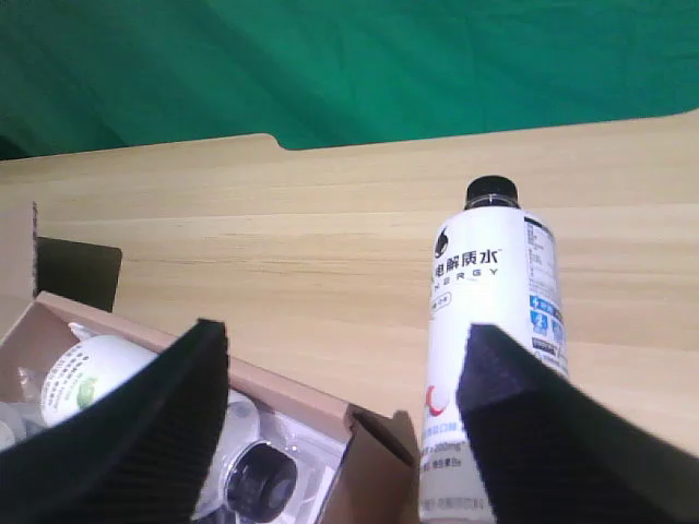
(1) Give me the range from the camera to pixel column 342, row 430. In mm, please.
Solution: 231 millimetres.
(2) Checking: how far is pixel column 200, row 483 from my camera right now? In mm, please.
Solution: 104 millimetres.
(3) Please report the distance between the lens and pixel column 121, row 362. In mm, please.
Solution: 282 millimetres.
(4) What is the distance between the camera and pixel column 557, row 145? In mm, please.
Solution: 361 millimetres.
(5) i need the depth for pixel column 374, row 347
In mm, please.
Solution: 328 millimetres.
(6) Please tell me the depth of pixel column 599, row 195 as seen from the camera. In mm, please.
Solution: 326 millimetres.
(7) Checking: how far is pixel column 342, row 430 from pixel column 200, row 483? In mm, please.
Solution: 135 millimetres.
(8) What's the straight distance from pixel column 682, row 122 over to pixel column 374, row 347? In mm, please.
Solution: 234 millimetres.
